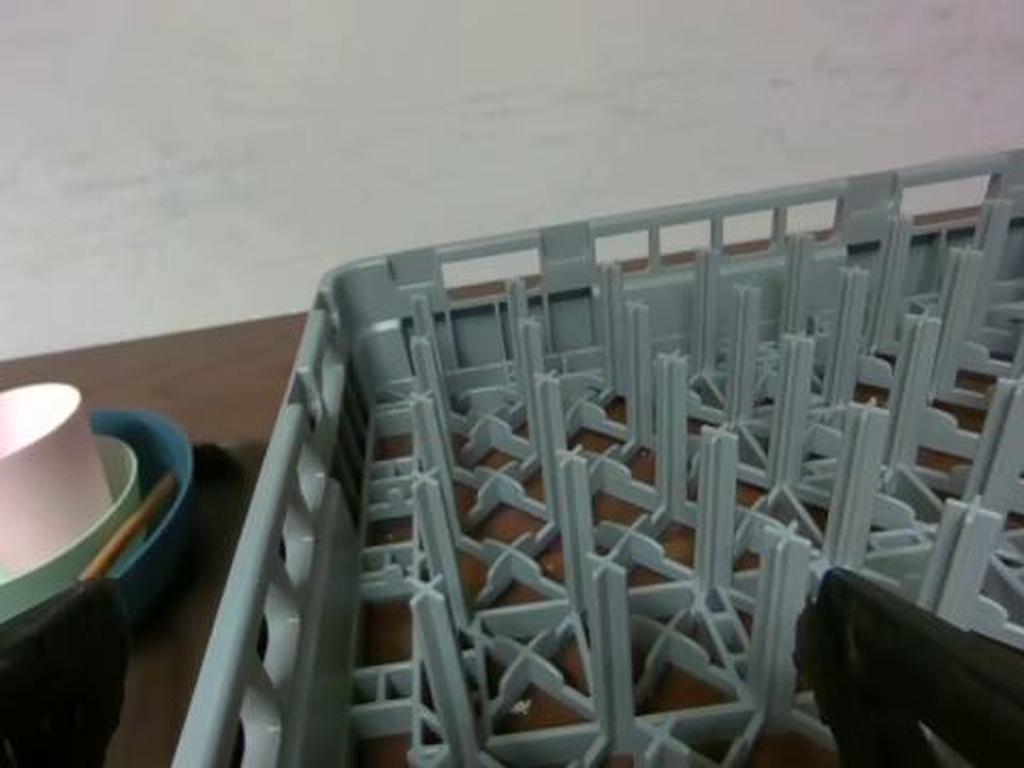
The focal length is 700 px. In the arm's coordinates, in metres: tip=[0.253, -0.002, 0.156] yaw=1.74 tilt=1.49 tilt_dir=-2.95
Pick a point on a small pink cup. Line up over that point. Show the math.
Small pink cup: pixel (3, 459)
Spot straight below the gripper: below the picture
Gap right in the picture ≈ -0.216 m
Gap up in the picture ≈ 0.179 m
Picture right, in the arm's axes = (cos(yaw), sin(yaw)) = (cos(1.74), sin(1.74)) = (-0.168, 0.986)
Picture up, in the arm's axes = (-sin(yaw), cos(yaw)) = (-0.986, -0.168)
Move = gap right × picture right + gap up × picture up = -0.216 × (-0.168, 0.986) + 0.179 × (-0.986, -0.168) = (-0.140, -0.243) m
Target = tip + move = (0.253, -0.002) + (-0.140, -0.243) = (0.113, -0.245) m
Length of the move = √((-0.140)² + (-0.243)²) = 0.280 m
Lined up to begin with (within 0.02 m)? 0.280 ≥ 0.02, so no
